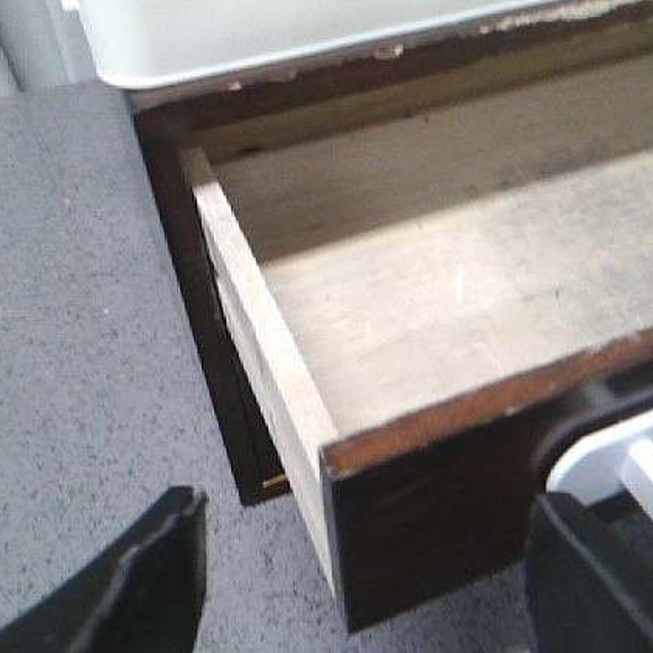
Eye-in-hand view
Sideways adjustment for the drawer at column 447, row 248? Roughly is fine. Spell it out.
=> right: four centimetres
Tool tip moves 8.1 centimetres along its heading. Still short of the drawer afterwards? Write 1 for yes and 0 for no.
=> 1
